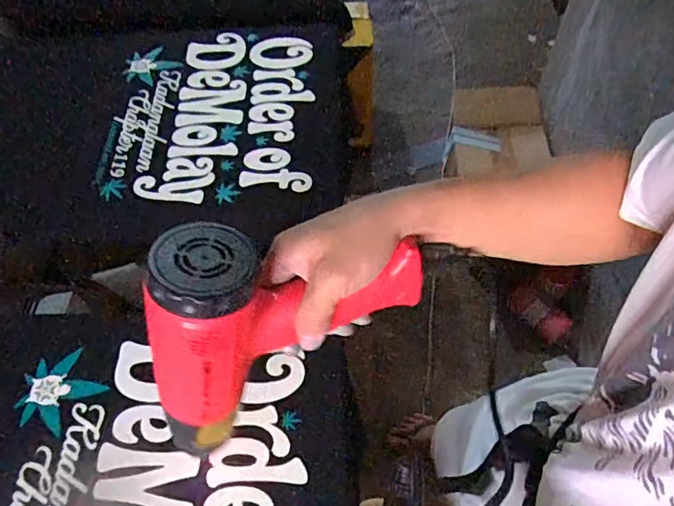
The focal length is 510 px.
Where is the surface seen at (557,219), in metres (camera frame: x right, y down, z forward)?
(0.169, -0.026, 0.392)

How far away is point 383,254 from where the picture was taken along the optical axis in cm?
35.9

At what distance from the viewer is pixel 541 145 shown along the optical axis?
5.167 feet

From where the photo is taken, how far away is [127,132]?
786 millimetres

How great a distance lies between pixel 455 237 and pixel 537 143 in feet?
4.424

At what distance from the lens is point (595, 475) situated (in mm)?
338

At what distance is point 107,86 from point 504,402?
74.3 centimetres

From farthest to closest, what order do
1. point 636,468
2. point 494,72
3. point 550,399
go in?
1. point 494,72
2. point 550,399
3. point 636,468

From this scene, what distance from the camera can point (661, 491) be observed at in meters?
0.277

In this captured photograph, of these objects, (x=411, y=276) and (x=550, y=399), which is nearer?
(x=411, y=276)

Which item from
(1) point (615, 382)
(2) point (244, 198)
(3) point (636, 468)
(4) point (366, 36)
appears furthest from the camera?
(4) point (366, 36)

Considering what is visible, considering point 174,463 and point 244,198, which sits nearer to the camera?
point 174,463

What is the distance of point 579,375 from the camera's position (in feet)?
1.679

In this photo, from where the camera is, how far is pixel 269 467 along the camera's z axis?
52.5cm

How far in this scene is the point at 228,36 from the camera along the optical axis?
34.91 inches

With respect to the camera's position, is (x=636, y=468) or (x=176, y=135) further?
(x=176, y=135)

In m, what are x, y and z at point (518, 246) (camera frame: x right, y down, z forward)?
(0.143, -0.005, 0.403)

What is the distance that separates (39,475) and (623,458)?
541 mm

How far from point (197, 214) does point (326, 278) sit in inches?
16.63

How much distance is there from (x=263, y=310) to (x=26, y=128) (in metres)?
0.684

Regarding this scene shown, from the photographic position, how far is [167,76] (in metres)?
0.846

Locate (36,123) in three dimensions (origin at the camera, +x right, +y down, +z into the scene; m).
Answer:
(-0.475, -0.204, 0.811)

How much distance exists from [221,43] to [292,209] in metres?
0.378
